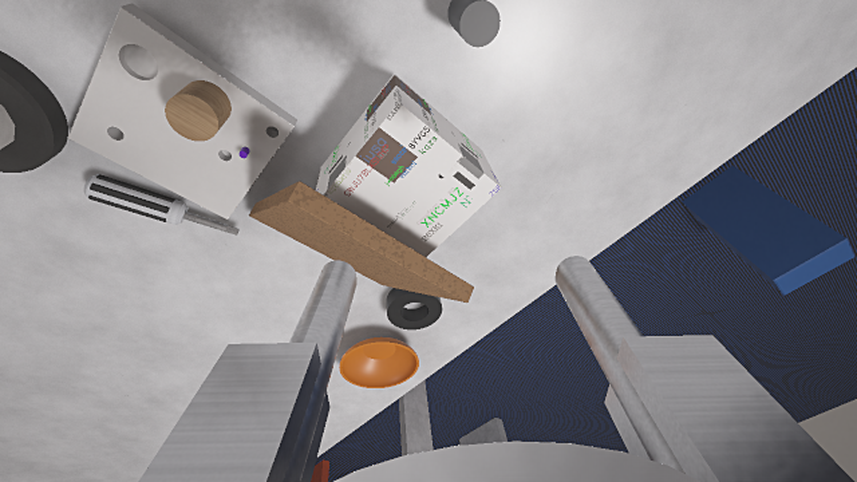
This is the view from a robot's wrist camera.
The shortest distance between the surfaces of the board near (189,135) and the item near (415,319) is 18.1 centimetres.
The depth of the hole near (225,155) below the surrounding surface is 0.8 centimetres.
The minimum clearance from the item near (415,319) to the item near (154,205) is 16.8 centimetres.
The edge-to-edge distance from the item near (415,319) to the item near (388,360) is 1.9 centimetres.
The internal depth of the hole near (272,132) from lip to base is 1.3 centimetres.
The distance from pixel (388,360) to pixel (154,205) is 32.3 centimetres.
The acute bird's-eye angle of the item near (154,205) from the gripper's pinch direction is 31 deg.
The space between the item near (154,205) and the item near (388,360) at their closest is 18.7 centimetres.
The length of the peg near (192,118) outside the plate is 3.0 centimetres.
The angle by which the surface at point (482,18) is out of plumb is 90 deg.
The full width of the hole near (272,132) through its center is 0.9 centimetres.
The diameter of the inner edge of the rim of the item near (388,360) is 9.3 centimetres.
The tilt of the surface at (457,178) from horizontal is 0 deg.
